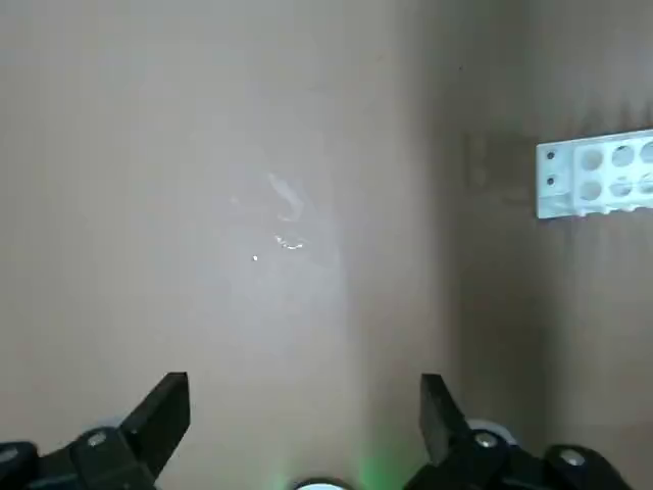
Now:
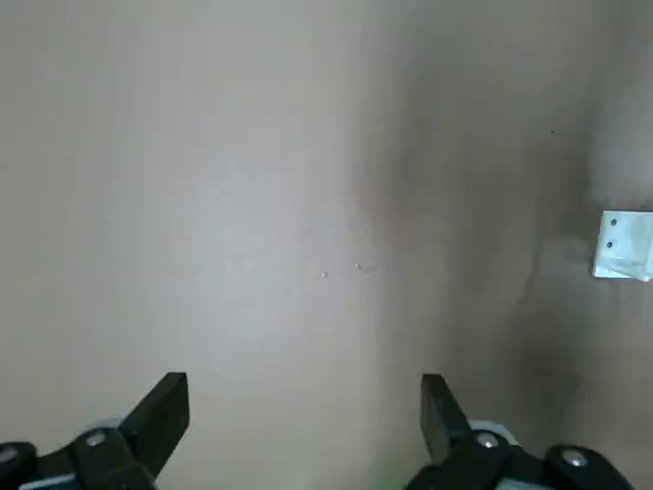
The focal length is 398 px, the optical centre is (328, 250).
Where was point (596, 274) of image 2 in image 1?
[540, 215]
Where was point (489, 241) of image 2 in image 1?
[413, 198]
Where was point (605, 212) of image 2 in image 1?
[538, 147]
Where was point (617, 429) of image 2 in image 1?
[596, 378]
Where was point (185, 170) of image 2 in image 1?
[97, 176]
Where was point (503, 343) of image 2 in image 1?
[451, 303]
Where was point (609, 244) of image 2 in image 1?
[550, 181]
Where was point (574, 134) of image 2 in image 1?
[486, 65]
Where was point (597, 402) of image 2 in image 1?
[568, 353]
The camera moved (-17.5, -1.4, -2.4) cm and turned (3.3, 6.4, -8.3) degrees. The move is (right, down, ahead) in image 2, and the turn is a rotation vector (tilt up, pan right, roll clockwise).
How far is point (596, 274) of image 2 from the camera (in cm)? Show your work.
Match in image 1: (540, 215)
Lens distortion: small
Corrected for the turn = (540, 215) rotated by (-3.3, -6.4, 8.3) degrees = (487, 265)
Disparity in x = 487 - 596 = -109 px
Pixels from centre = 487 - 328 = 159 px
Depth = (focal length * move right - pixels from centre * move ahead) / disparity = (398 * (-17.5) - 159 * (-2.4)) / (-109) = (-6965 - (-381.6)) / (-109) = -6583.4 / (-109) = 60.4 cm
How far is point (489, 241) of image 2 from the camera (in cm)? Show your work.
Match in image 1: (413, 198)
Lens distortion: small
Corrected for the turn = (413, 198) rotated by (-3.3, -6.4, 8.3) degrees = (372, 231)
Disparity in x = 372 - 489 = -117 px
Pixels from centre = 372 - 328 = 44 px
Depth = (focal length * move right - pixels from centre * move ahead) / disparity = (398 * (-17.5) - 44 * (-2.4)) / (-117) = (-6965 - (-105.6)) / (-117) = -6859.4 / (-117) = 58.6 cm
